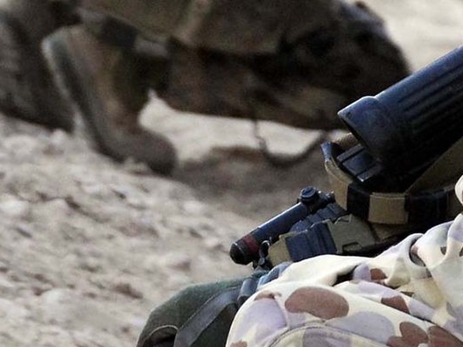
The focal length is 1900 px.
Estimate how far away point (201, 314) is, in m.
1.566
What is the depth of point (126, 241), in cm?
249.2
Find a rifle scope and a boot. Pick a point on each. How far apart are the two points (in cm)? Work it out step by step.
Rifle scope: at (435, 102), depth ~ 162.1 cm
Boot: at (108, 95), depth ~ 297.5 cm
Gap across the image ~ 44.7 cm
Depth gap = 297.5 - 162.1 = 135.4 cm
Straight-line distance = sqrt(gap across the image**2 + depth gap**2) = sqrt(44.7**2 + 135.4**2) = 142.6 cm
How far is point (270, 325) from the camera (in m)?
1.414
